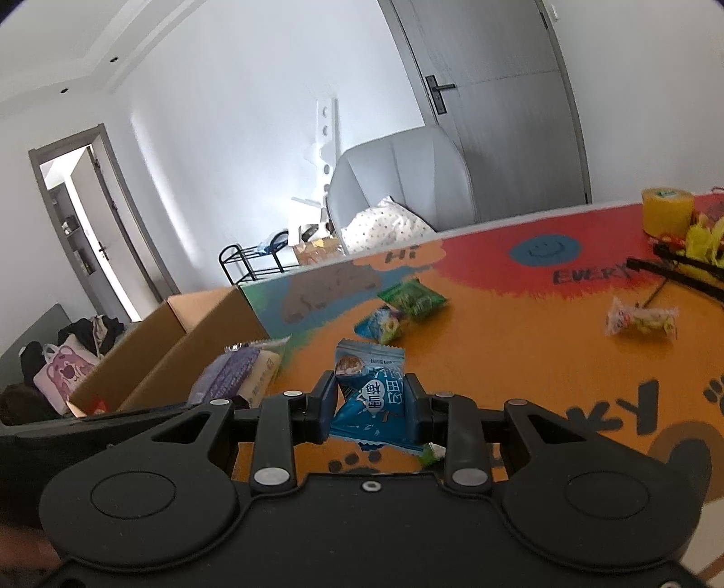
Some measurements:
The scene depth at point x=216, y=134 is 200 cm.
The depth of point x=231, y=50 is 164 cm.
From point x=231, y=50 to point x=216, y=134 it is 62 cm.
The depth of point x=519, y=388 is 23 cm.
In this photo, of point x=297, y=112 and point x=263, y=231, the more distant one is point x=263, y=231.
From the viewpoint of this photo, point x=173, y=171 is 224 cm away.
The distance between the lens and point x=260, y=48 is 161 cm.
